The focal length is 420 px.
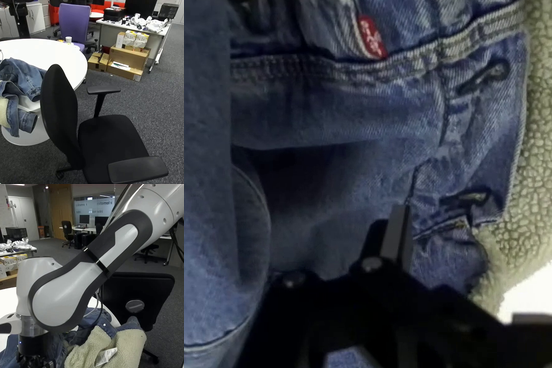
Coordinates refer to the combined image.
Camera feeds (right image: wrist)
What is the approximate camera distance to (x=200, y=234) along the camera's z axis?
0.167 metres

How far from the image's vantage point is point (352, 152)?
0.214 m

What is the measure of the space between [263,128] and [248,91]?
0.063ft

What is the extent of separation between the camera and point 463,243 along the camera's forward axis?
225mm

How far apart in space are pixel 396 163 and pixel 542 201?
0.084 metres

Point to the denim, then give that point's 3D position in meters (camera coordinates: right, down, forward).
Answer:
(329, 113), at (-0.017, -0.033, 0.199)

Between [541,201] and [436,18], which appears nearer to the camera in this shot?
[436,18]

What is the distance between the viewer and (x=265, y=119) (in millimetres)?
213

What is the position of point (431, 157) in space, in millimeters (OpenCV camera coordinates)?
(32, -13, 212)

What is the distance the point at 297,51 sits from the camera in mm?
196

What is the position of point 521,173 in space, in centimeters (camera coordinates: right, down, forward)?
(8.2, -0.6, 21.8)

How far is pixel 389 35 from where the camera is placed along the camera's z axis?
0.541 feet

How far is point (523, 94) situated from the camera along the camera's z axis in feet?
0.641

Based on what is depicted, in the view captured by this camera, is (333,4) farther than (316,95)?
No

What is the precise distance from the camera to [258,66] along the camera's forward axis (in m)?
0.201

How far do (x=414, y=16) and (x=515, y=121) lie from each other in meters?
0.077

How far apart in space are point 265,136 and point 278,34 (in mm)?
50

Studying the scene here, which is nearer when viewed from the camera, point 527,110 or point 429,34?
point 429,34
